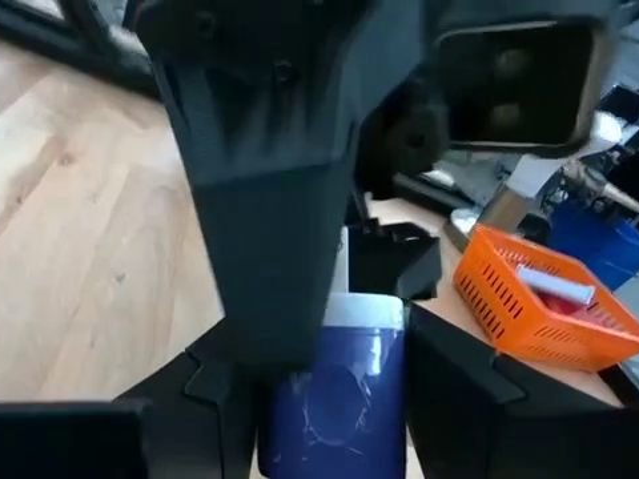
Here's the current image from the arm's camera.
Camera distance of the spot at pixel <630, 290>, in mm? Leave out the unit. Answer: 3938
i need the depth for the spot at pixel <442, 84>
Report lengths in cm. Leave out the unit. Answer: 14.5
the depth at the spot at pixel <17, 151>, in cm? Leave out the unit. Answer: 26.3
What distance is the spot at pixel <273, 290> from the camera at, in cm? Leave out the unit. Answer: 7.2
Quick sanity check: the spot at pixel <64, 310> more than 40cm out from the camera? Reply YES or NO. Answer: NO
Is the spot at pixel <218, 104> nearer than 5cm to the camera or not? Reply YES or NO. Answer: NO
